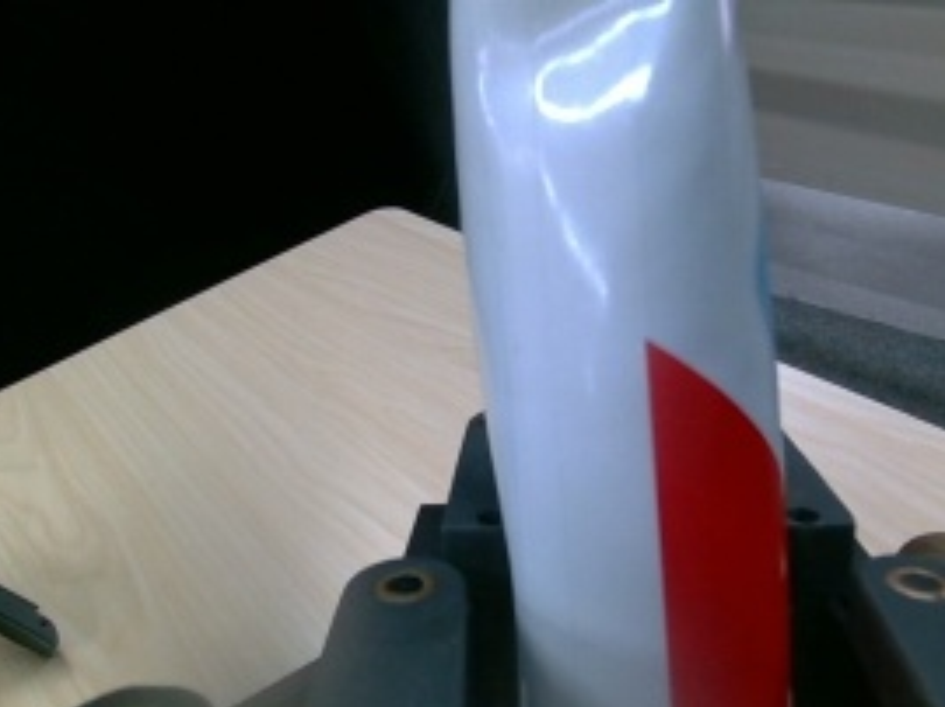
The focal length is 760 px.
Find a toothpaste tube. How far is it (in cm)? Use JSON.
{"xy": [607, 169], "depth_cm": 6.7}
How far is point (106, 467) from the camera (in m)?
0.458
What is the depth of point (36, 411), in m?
0.515
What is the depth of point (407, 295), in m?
0.565
